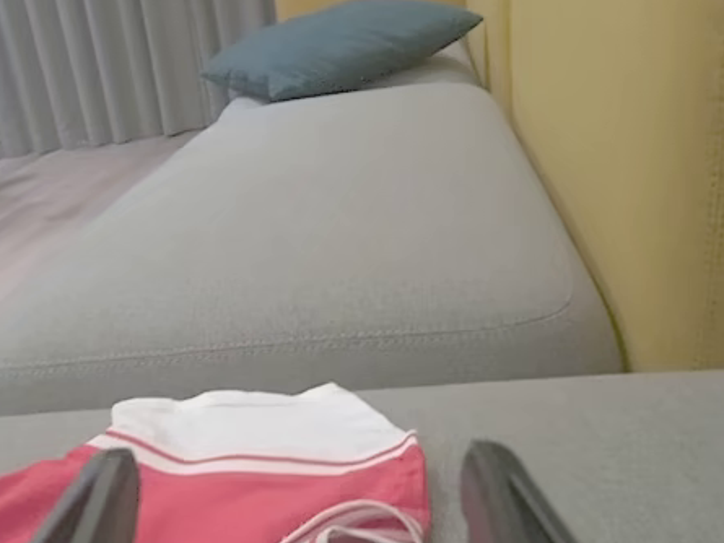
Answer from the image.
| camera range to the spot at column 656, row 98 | 54.7 cm |
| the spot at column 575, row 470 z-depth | 32.4 cm |
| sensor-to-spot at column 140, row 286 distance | 68.2 cm |
